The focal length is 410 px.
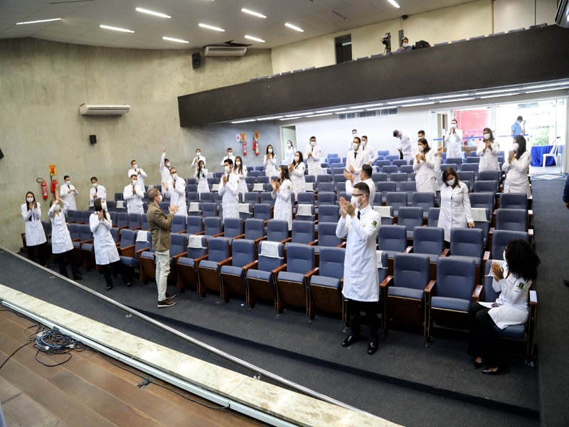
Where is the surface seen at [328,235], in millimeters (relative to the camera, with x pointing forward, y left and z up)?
(6402, -688, -353)

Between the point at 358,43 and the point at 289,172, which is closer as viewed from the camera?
the point at 289,172

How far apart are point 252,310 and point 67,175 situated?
9.26 meters

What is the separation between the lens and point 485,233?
6098mm

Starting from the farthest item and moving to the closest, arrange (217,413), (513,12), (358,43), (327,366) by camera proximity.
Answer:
(358,43), (513,12), (327,366), (217,413)

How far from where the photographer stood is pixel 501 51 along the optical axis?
31.7ft

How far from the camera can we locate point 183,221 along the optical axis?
27.8ft

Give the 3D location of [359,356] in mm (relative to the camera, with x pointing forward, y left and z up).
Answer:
(4465, -824, -1565)

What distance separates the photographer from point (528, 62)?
935 cm

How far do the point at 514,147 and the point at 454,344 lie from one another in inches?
200

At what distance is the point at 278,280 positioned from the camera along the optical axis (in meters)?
5.52

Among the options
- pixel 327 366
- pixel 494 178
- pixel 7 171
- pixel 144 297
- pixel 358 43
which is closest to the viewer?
pixel 327 366

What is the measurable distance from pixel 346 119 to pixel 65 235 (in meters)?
11.9

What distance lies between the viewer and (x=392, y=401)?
12.5 feet

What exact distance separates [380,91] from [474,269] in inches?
322

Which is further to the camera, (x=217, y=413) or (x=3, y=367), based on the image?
(x=3, y=367)

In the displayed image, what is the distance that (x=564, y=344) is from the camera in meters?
3.86

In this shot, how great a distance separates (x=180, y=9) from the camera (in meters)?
11.3

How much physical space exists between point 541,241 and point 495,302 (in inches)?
120

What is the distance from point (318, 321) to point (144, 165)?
37.3 feet

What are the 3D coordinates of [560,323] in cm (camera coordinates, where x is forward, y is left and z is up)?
(420, -286, -114)

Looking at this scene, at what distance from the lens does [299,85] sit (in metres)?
13.1

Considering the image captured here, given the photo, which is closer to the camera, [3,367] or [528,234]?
[3,367]
